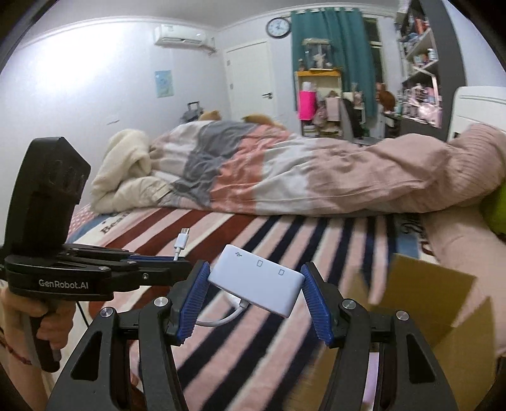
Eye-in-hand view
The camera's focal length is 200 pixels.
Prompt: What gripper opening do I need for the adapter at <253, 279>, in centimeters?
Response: Approximately 2.5 cm.

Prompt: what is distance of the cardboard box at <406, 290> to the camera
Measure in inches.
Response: That's 6.2 in.

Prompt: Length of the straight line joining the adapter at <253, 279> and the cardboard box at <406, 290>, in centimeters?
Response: They're about 19.2 cm apart.

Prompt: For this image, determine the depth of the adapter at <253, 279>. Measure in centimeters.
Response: The adapter at <253, 279> sits about 9.8 cm away.

